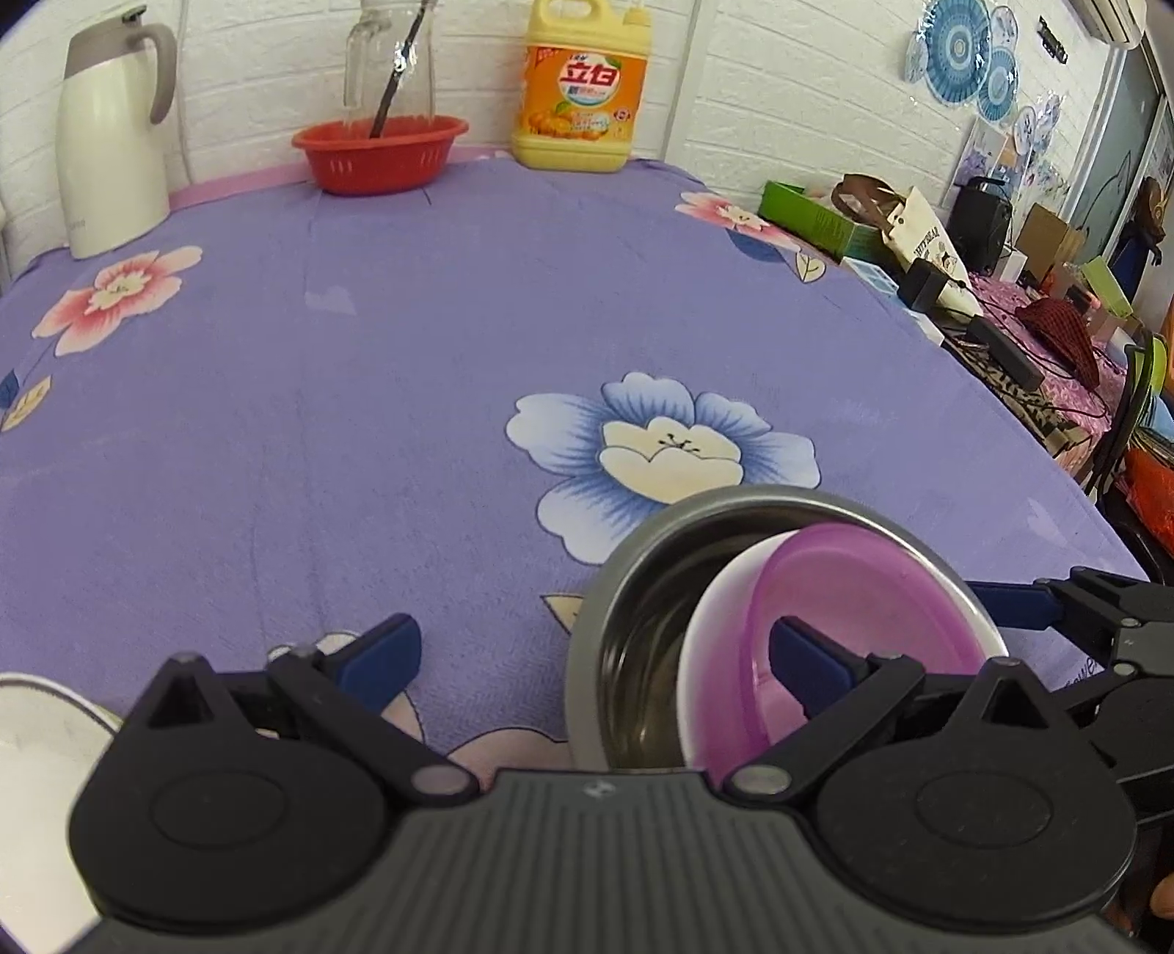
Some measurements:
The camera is 16.1 centimetres above the table.
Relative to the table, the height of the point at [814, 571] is 5.1 centimetres.
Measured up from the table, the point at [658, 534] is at 4.2 centimetres.
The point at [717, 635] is 5.6 centimetres above the table.
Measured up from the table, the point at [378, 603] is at 0.0 centimetres.
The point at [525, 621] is 0.0 centimetres above the table.
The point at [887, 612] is 4.5 centimetres above the table.
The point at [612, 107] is 8.4 centimetres above the table.
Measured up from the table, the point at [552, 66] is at 12.8 centimetres.
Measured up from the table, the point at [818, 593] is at 4.3 centimetres.
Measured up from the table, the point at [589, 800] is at 9.6 centimetres.
